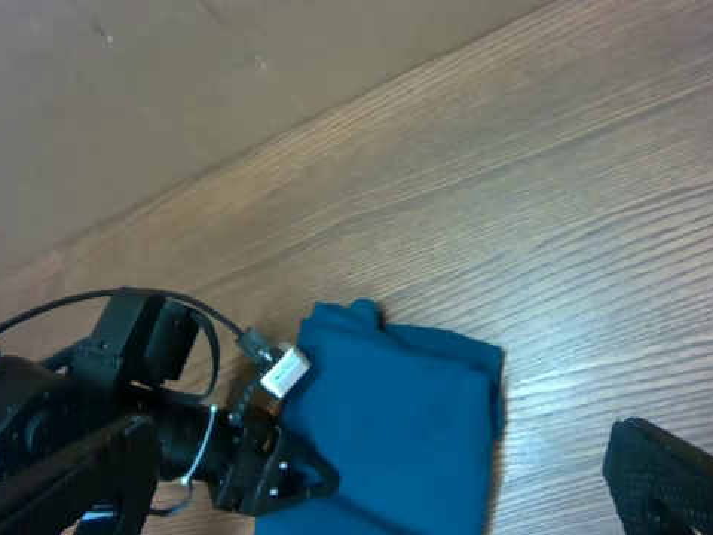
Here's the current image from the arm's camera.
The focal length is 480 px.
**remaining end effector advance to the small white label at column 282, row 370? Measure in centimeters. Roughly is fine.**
26

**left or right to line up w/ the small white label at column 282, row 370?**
left

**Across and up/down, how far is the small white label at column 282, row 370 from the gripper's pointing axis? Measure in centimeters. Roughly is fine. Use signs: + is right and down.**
-8, 18

